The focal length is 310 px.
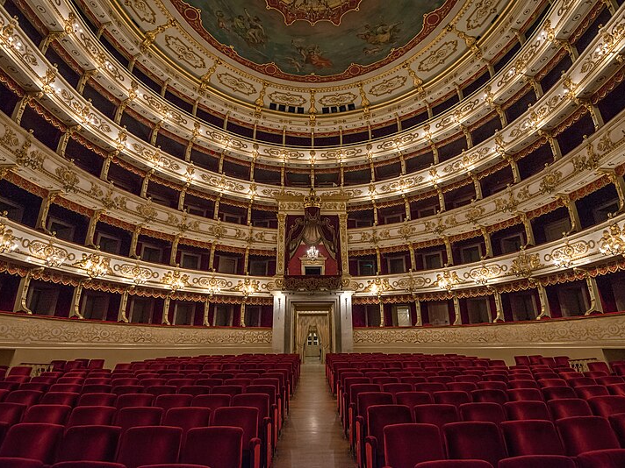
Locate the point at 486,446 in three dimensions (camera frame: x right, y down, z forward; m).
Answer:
(1.42, 1.73, 2.51)

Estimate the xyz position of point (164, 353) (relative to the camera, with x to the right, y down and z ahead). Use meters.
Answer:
(-6.42, 5.20, 13.73)

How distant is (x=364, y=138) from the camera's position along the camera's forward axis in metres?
20.5

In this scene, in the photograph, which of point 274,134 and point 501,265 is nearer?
point 501,265

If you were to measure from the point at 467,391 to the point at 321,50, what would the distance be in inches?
782

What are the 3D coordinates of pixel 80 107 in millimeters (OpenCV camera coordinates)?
(-8881, -4861, 12167)

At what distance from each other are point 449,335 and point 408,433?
13.3 metres

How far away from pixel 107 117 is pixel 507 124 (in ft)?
57.7

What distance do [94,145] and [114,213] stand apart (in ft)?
9.63

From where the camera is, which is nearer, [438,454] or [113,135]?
[438,454]

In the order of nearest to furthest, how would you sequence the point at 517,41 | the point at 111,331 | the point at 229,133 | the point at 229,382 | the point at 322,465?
1. the point at 322,465
2. the point at 229,382
3. the point at 111,331
4. the point at 517,41
5. the point at 229,133

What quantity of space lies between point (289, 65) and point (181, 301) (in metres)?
15.4

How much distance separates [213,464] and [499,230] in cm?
1558

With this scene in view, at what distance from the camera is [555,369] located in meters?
6.04

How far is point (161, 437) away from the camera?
8.27ft

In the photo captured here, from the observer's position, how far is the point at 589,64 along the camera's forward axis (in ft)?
32.2

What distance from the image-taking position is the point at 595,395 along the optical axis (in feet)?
12.3

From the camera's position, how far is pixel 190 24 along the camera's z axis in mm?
16429

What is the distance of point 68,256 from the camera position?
36.6 feet

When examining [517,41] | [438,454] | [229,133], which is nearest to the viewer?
[438,454]

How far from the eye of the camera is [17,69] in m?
9.64

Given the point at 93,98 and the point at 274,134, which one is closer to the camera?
the point at 93,98

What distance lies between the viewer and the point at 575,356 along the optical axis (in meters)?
9.77
